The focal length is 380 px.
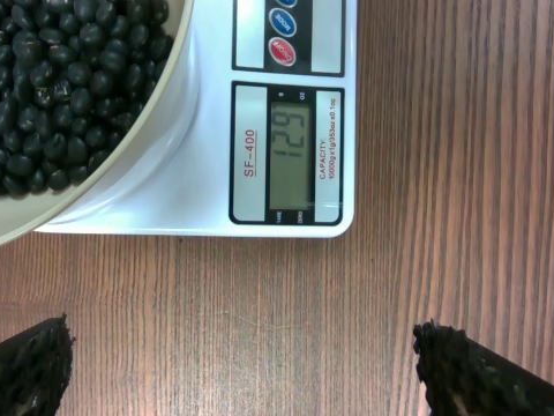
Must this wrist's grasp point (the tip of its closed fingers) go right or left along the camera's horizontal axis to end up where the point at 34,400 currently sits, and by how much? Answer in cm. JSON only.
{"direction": "left", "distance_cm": 4.7}

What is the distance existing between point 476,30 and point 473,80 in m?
0.027

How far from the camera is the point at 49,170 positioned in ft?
0.471

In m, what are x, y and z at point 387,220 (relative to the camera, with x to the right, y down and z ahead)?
(0.058, 0.006, 0.204)

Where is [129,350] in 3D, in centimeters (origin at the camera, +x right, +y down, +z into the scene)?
(-7.9, 7.6, 19.4)

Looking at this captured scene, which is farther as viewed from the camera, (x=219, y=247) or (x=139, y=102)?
(x=219, y=247)

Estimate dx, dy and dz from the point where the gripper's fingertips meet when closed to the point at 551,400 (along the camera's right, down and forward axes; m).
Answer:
(0.051, -0.003, -0.032)

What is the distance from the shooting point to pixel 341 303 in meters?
0.202

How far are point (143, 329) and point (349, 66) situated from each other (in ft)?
0.563

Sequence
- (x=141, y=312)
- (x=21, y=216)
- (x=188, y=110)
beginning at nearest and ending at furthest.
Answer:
(x=21, y=216) → (x=188, y=110) → (x=141, y=312)

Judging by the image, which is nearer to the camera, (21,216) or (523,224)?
(21,216)

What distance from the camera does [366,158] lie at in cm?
20.3

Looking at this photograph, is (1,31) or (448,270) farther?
(448,270)

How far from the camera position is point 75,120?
0.141 metres

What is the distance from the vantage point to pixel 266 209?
0.587 feet

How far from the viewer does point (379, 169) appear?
20.4 cm

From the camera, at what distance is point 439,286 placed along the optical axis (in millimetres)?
206

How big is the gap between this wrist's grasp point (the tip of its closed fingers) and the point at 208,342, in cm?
11.3

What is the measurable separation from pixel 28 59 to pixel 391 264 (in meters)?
0.191

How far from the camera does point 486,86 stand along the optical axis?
208 millimetres

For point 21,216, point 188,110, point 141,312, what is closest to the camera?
point 21,216

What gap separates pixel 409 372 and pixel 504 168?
12.2 centimetres

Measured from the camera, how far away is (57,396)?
3.41 inches

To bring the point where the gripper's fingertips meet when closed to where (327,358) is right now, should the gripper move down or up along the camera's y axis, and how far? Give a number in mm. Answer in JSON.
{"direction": "down", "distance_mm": 46}

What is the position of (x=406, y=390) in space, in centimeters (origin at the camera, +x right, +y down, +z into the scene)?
(6.9, 9.8, 20.4)

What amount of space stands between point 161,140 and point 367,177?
10.8 centimetres

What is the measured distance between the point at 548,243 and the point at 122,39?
0.767ft
